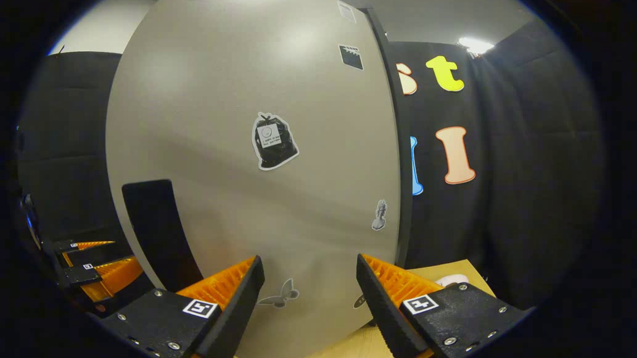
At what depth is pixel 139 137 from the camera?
0.083m

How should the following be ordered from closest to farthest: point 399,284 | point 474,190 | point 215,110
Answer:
1. point 399,284
2. point 215,110
3. point 474,190

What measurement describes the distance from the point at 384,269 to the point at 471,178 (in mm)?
792

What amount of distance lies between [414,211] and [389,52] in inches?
26.55

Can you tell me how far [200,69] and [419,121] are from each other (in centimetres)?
81.9

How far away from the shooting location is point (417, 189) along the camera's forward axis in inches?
27.99

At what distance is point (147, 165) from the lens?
0.089 m

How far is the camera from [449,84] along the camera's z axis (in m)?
0.657

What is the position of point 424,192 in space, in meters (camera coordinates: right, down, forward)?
(0.425, 0.065, 0.703)

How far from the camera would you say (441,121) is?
68.2cm

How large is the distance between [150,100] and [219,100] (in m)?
0.053

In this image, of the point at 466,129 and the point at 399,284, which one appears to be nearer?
the point at 399,284

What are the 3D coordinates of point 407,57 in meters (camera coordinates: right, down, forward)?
(0.458, -0.669, 0.718)

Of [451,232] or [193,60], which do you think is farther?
[451,232]

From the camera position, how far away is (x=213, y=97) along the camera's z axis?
116 mm

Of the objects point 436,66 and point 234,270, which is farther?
point 436,66

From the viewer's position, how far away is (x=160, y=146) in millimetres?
95

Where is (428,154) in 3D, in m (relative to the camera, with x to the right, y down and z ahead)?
(0.450, -0.107, 0.701)

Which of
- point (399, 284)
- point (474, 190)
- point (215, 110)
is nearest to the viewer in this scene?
point (399, 284)

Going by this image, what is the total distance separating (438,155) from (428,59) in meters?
0.561

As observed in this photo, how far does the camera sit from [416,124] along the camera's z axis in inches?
28.25

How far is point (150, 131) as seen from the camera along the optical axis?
89 millimetres

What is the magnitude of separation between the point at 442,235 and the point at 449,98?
26.29 inches
